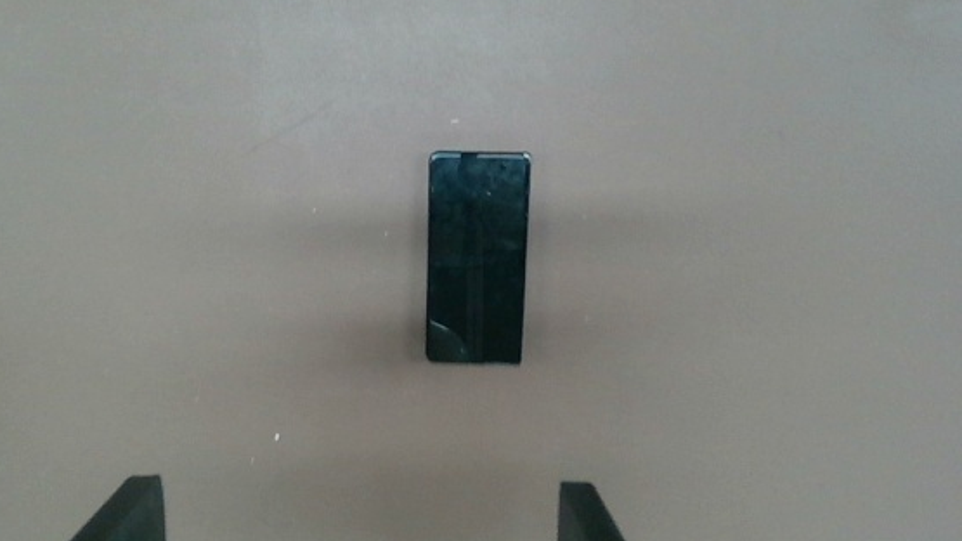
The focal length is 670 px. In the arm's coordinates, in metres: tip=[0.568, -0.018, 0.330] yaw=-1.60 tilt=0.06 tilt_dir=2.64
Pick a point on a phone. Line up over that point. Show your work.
Phone: at (479, 188)
Spot straight below the gripper: (405, 255)
Error right in the picture ≈ 0.053 m
Error up in the picture ≈ 0.050 m
Picture right, in the arm's axes = (cos(yaw), sin(yaw)) = (cos(-1.60), sin(-1.60)) = (-0.029, -1.000)
Picture up, in the arm's axes = (-sin(yaw), cos(yaw)) = (1.000, -0.029)
Move = error right · picture right + error up · picture up = 0.053 · (-0.029, -1.000) + 0.050 · (1.000, -0.029) = (0.048, -0.054) m
Goal = tip + move = (0.568, -0.018) + (0.048, -0.054) = (0.616, -0.072) m
Length of the move = √(0.048² + (-0.054)²) = 0.072 m
Lined up already (within 0.02 m)? 0.072 ≥ 0.02, so no
